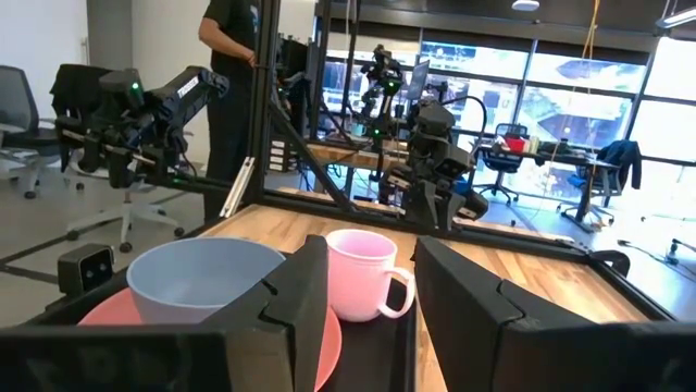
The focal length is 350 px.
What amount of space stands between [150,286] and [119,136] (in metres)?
0.497

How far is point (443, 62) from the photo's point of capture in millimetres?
4608

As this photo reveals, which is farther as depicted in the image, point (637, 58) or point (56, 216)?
point (637, 58)

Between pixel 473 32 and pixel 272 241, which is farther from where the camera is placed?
pixel 473 32

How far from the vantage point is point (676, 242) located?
3983 millimetres

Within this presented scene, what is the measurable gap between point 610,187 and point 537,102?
138.0 centimetres

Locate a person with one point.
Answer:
(234,65)

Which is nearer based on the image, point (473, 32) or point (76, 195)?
point (76, 195)

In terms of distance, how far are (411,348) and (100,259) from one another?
36.8cm

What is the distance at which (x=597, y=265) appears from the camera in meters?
0.692

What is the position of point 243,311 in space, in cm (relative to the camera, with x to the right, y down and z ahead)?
(-1.8, 2.0, 6.2)

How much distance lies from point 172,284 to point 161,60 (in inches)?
176.07

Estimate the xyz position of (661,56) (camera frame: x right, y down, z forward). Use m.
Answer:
(3.724, -1.641, 4.141)

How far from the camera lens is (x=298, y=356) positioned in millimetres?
62

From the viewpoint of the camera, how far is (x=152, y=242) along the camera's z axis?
8.052 feet

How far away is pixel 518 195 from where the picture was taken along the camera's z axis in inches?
185.28

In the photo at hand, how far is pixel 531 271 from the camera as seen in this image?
0.648 meters

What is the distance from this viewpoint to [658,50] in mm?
4135
